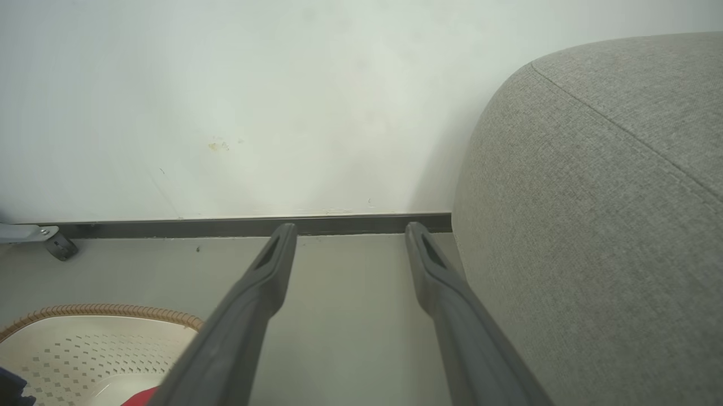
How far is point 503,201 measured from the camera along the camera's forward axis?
24.0 cm

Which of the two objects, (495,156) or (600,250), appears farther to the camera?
(495,156)

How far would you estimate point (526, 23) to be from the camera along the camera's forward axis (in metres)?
0.307

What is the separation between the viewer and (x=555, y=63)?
0.235 metres

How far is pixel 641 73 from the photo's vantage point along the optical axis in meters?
0.170

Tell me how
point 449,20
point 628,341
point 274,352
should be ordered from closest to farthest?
point 628,341
point 449,20
point 274,352

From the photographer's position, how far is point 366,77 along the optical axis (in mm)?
362

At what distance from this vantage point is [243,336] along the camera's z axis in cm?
6.9

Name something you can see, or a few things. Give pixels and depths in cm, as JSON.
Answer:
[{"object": "seat", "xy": [593, 198], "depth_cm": 14.9}]

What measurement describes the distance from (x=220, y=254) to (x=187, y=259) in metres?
0.067

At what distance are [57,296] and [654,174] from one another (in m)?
0.837

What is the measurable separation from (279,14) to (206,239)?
44.5 cm

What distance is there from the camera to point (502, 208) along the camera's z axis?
239 mm

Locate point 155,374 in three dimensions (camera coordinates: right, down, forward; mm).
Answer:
(-290, 210, 379)

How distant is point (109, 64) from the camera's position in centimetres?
37.2

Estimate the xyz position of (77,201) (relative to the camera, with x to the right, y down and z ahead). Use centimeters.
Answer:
(-58.9, -4.6, 55.4)

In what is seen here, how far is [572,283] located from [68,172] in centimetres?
77.0

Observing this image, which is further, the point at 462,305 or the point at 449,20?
the point at 449,20
